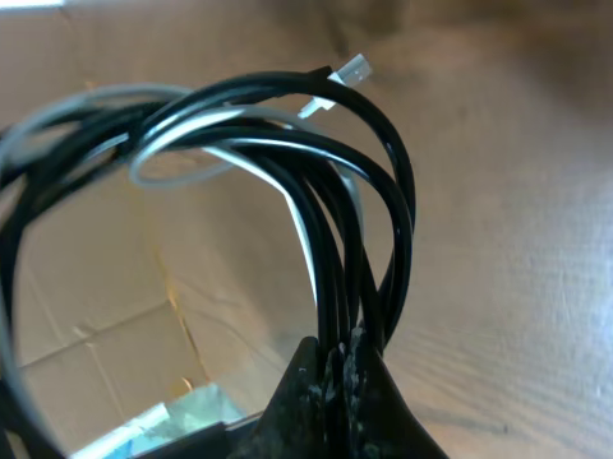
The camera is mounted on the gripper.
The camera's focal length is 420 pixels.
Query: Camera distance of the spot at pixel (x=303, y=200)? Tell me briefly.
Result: 11.3 centimetres from the camera.
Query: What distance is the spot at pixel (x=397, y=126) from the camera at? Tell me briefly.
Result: Maybe 19.8 centimetres.
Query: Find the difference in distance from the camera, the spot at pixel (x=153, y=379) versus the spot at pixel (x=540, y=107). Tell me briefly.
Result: Estimated 76.0 centimetres.
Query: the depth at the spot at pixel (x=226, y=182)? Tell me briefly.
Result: About 40.8 centimetres.
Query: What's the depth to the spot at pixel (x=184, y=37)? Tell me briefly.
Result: 36.5 centimetres or so.
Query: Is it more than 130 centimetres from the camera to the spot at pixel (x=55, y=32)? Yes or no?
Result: No
